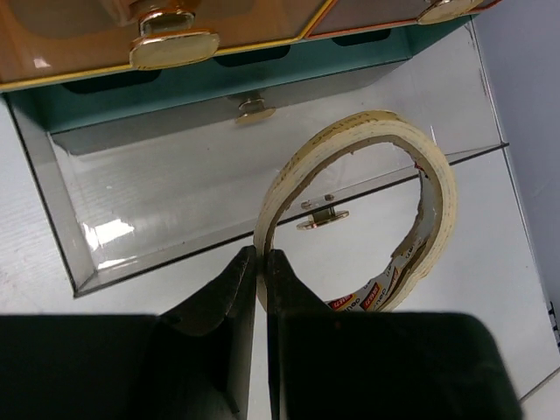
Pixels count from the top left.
> At which pixel can you see any drawer, and how far away, in inches? Not visible? Then just say 'can't see it'.
(175, 201), 13.3 inches
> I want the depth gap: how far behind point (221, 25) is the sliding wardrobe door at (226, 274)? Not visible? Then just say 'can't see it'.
can't see it
> whats closer to the camera point (496, 90) or point (349, 244)
Point (349, 244)
> Give a pixel on the tape, and its distance along the optical axis in inches. Not visible? Then just say 'can't see it'.
(367, 210), 16.3 inches
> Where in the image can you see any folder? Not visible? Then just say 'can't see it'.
can't see it
